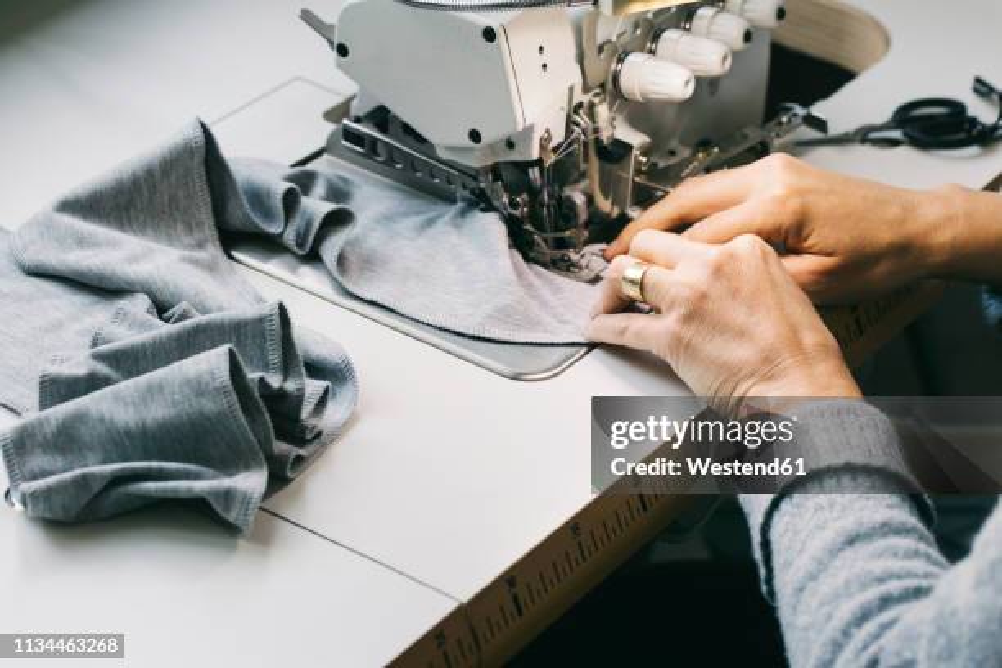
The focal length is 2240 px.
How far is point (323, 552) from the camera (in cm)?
107.6
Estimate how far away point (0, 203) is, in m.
1.287
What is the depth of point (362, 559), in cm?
107.3
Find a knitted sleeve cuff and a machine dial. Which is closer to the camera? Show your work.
Knitted sleeve cuff: at (835, 469), depth: about 104.8 cm
Machine dial: at (654, 79), depth: about 121.8 cm
Depths: 104.8 < 121.8
Answer: knitted sleeve cuff
